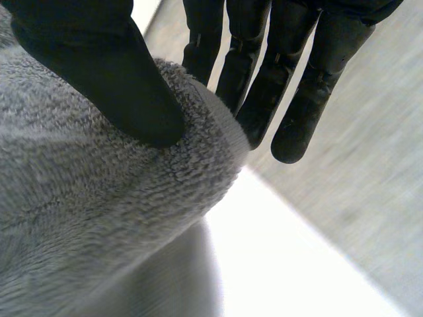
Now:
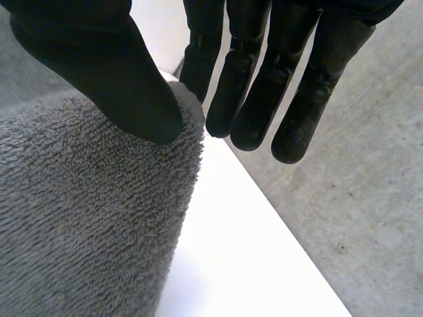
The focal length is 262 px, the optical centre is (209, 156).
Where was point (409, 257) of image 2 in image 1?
out of view
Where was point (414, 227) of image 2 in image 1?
out of view
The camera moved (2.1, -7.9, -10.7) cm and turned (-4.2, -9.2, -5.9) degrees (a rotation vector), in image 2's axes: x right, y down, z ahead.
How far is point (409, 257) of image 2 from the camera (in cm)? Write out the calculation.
Match in image 1: out of view, so can't triangulate
Depth by eye ~ 49.4 cm
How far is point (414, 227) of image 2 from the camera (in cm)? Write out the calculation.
Match in image 1: out of view, so can't triangulate
Depth by eye ~ 49.3 cm
